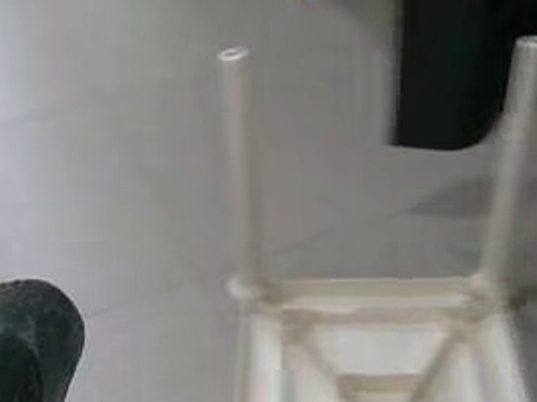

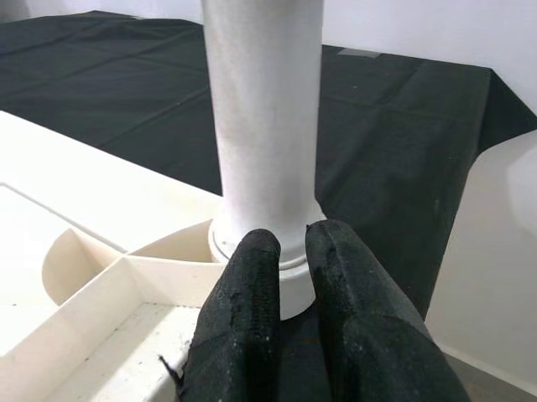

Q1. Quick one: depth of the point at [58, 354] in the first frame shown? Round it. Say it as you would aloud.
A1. Nine centimetres.

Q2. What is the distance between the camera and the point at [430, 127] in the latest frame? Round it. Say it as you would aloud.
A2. Thirty-nine centimetres.

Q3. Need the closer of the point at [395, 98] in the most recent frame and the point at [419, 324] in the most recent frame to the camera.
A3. The point at [419, 324] in the most recent frame.

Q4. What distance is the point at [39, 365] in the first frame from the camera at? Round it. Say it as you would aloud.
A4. Eight centimetres.

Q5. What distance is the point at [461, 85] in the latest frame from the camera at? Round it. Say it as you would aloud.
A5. Forty-seven centimetres.

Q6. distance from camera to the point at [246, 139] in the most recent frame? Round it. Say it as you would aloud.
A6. Fifteen centimetres.

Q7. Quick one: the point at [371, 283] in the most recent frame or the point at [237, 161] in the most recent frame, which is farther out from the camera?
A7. The point at [237, 161] in the most recent frame.

